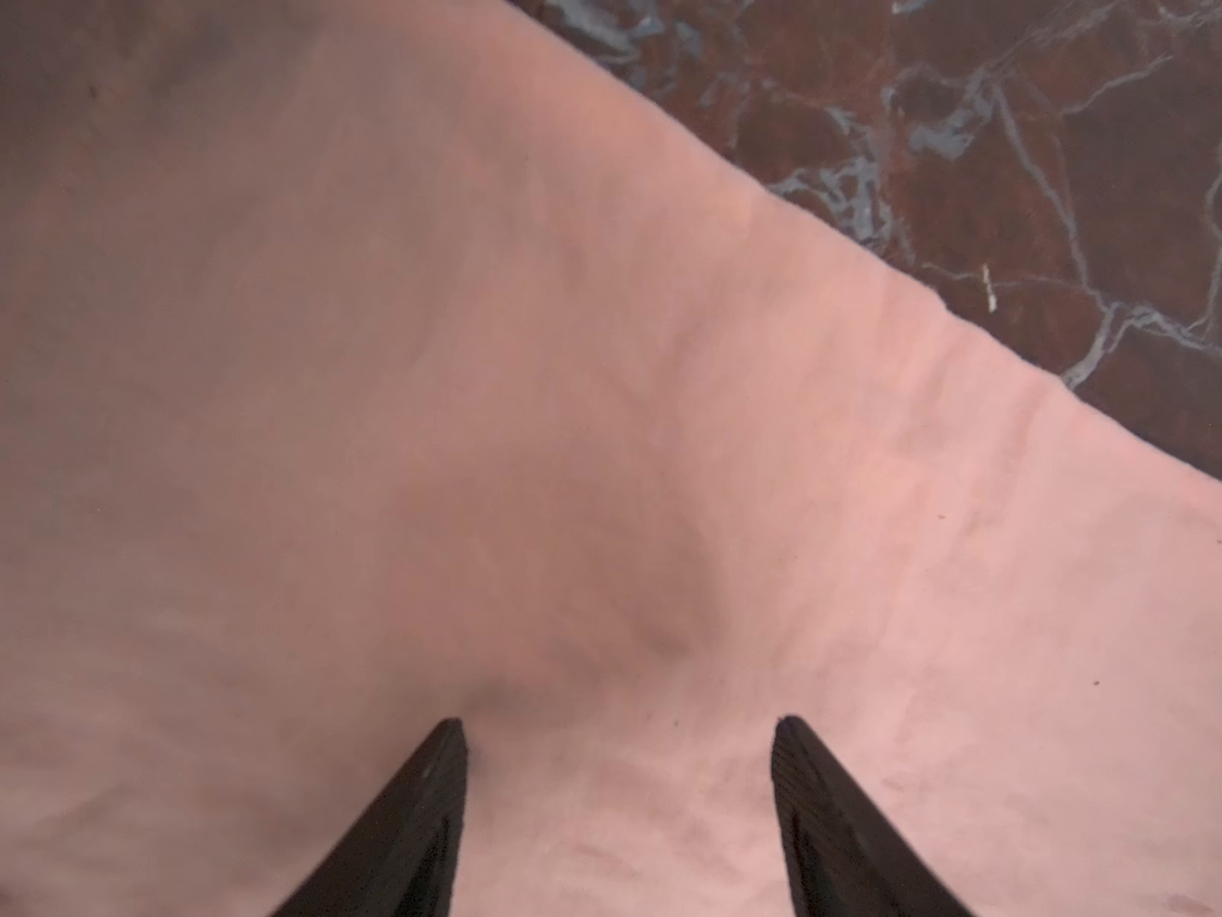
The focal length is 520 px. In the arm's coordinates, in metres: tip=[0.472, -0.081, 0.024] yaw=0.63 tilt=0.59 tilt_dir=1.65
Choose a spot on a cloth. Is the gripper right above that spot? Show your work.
Cloth: at (401, 409)
Where the gripper would land: (595, 723)
Offset right in the picture ≈ -0.038 m
Offset up in the picture ≈ 0.058 m
Picture right, in the arm's axes = (cos(yaw), sin(yaw)) = (cos(0.63), sin(0.63)) = (0.808, 0.589)
Picture up, in the arm's axes = (-sin(yaw), cos(yaw)) = (-0.589, 0.808)
Move = offset right × picture right + offset up × picture up = -0.038 × (0.808, 0.589) + 0.058 × (-0.589, 0.808) = (-0.065, 0.024) m
New position = tip + move = (0.472, -0.081) + (-0.065, 0.024) = (0.407, -0.057) m
Distance to move = √((-0.065)² + 0.024²) = 0.069 m
Lined up (within 0.02 m)? 0.069 ≥ 0.02, so no
